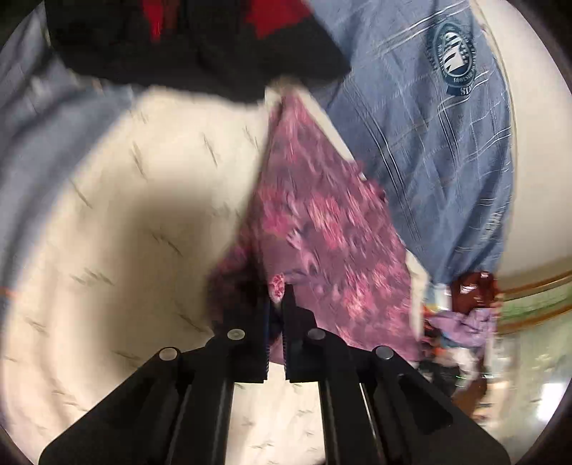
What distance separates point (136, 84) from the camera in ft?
0.360

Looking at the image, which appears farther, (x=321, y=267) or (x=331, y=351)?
(x=321, y=267)

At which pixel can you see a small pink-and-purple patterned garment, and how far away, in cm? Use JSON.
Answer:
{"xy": [315, 229], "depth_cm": 21.0}

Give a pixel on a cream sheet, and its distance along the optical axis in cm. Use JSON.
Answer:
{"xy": [118, 200], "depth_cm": 11.6}

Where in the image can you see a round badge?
(454, 55)

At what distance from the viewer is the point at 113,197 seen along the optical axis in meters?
0.113

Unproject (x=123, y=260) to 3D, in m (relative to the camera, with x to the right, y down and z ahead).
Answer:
(-0.099, 0.015, 0.113)

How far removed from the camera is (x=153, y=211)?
13.3 cm

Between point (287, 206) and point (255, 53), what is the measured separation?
155 millimetres

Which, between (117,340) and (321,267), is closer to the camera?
(117,340)

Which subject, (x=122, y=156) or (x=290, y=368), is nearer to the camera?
(x=290, y=368)

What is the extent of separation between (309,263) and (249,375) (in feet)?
0.449

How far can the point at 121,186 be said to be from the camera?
0.118 meters

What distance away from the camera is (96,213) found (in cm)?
10.4

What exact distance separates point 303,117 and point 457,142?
0.242 metres

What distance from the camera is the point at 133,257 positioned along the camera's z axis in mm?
118

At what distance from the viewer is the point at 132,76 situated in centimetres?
10.3

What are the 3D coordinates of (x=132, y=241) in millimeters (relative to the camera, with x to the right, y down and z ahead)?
(-95, 4, 120)

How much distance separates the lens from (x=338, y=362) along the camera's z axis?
0.062 metres

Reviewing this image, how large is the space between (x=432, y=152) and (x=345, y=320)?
26.7 centimetres
